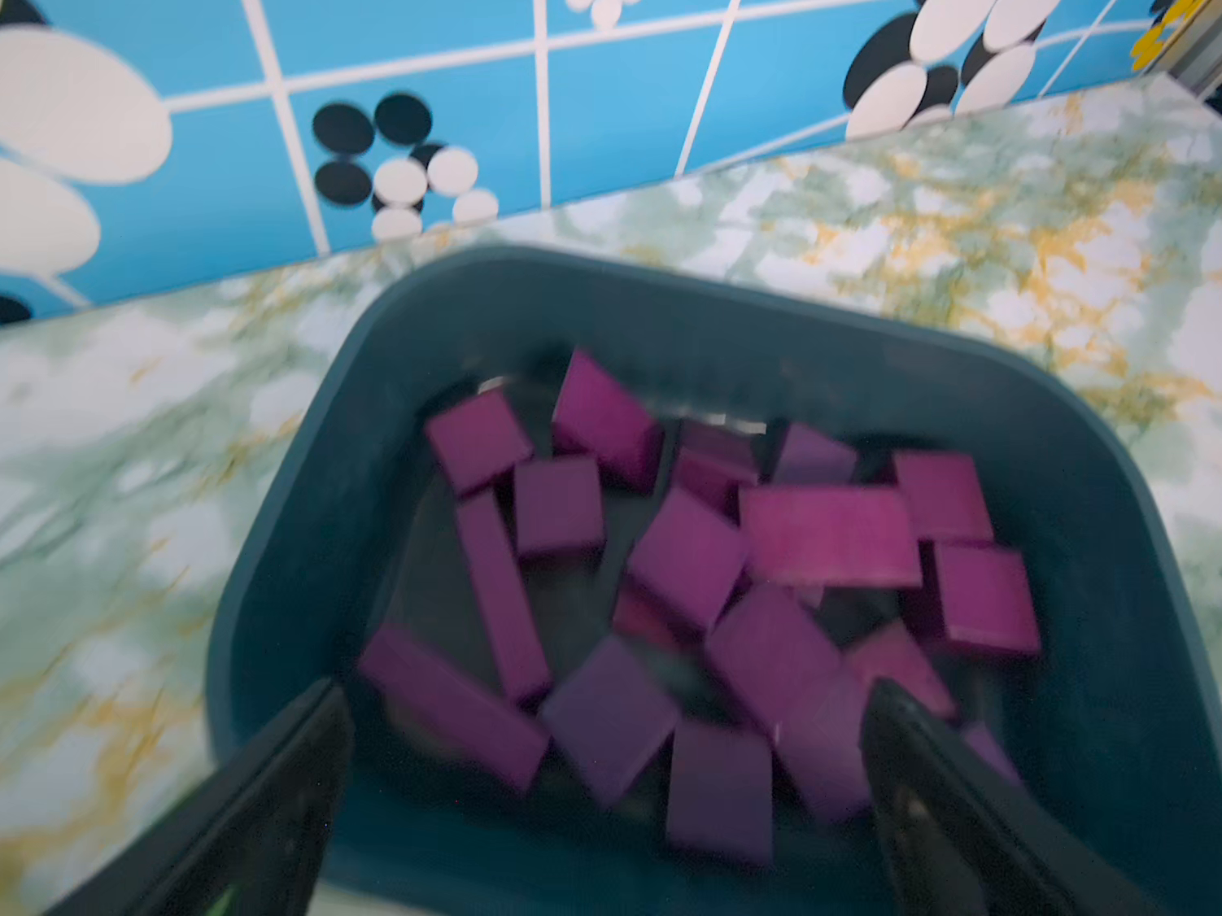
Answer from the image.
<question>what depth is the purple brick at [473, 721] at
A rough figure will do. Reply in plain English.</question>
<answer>From where the picture was taken, the purple brick at [473, 721] is about 0.15 m away.</answer>
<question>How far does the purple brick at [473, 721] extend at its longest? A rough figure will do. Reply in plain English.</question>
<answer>The length of the purple brick at [473, 721] is about 0.06 m.</answer>
